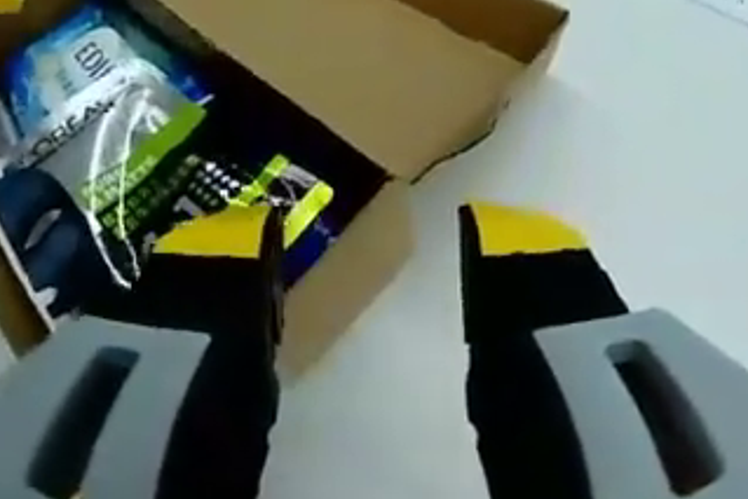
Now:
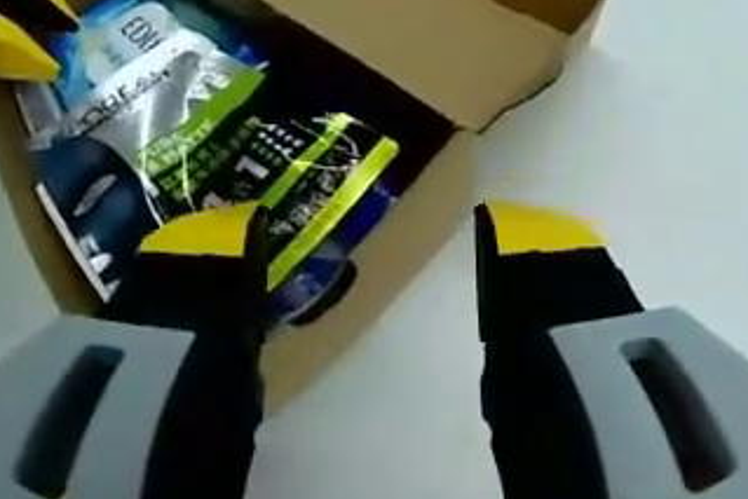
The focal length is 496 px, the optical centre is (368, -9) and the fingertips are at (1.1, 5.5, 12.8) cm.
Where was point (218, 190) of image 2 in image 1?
[157, 229]
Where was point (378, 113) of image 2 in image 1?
[312, 158]
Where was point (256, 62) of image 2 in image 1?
[200, 95]
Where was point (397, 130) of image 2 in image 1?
[330, 175]
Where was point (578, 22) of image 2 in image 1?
[534, 51]
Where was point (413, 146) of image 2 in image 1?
[346, 192]
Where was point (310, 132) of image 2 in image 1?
[246, 174]
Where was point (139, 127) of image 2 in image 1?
[86, 160]
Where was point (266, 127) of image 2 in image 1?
[204, 166]
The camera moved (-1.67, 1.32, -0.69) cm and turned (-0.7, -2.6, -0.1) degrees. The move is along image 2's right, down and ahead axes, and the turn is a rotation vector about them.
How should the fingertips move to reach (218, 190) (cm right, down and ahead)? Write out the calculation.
In image 1: (157, 229)
Lens distortion: too large to triangulate
Depth by eye ~ 17.8 cm
Right of the camera ~ -5.9 cm
Down from the camera ~ 7.9 cm
From the fingertips = (right, down, depth) - fingertips = (-5.9, 7.9, 17.8) - (1.1, 5.5, 12.8) = (-7.0, 2.4, 5.0) cm
Would the fingertips close on that exact spot? no
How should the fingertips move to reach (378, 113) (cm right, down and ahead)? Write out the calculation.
In image 1: (312, 158)
Lens distortion: too large to triangulate
Depth by eye ~ 20.3 cm
Right of the camera = (x - centre x) * depth / focal length = (378 - 368) * 20.3 / 496 = 0.4 cm
Down from the camera = (y - centre y) * depth / focal length = (113 - (-9)) * 20.3 / 496 = 5.0 cm
From the fingertips = (right, down, depth) - fingertips = (0.4, 5.0, 20.3) - (1.1, 5.5, 12.8) = (-0.7, -0.5, 7.5) cm
Would the fingertips close on that exact spot? no
